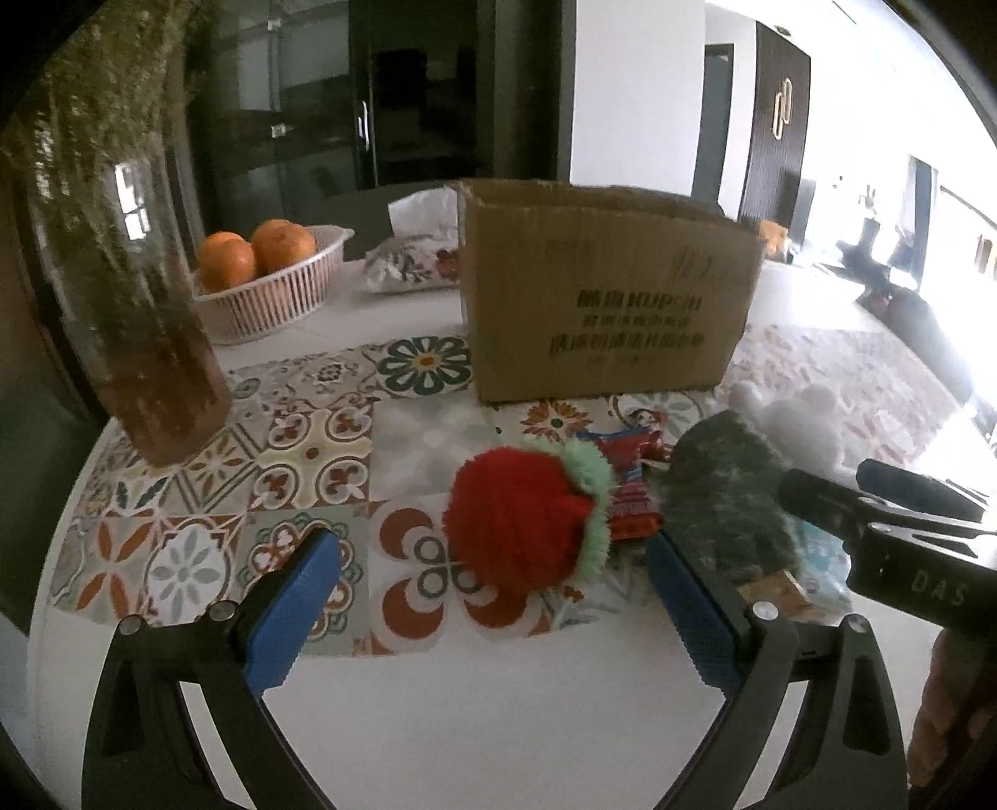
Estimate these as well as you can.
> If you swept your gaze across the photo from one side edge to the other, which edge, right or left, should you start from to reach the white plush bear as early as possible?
right
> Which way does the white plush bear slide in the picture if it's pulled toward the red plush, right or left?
left
